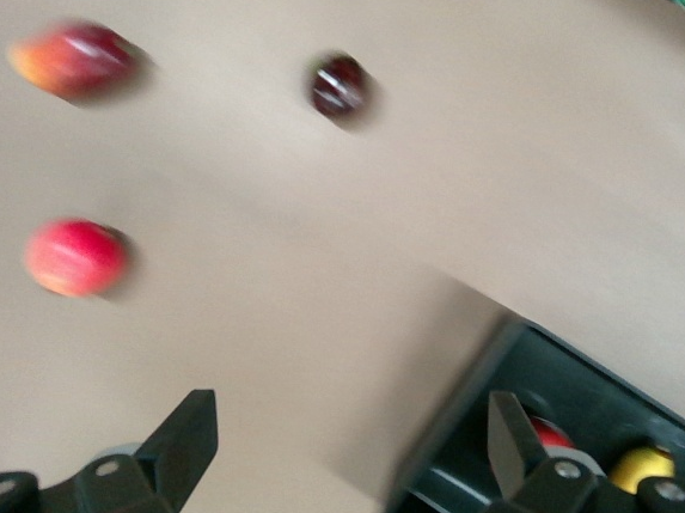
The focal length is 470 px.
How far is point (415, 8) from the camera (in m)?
0.468
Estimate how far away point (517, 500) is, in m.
0.089
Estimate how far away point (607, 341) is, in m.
0.464
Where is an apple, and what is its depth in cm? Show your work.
Position in the image: (75, 258)
Endpoints: (75, 219), (75, 295)
Size in the image = 295 - 219 = 76 px
Actual size ≈ 7.8 cm
Depth = focal length · actual size / size in the image = 470 · 7.8 / 76 = 48.2 cm
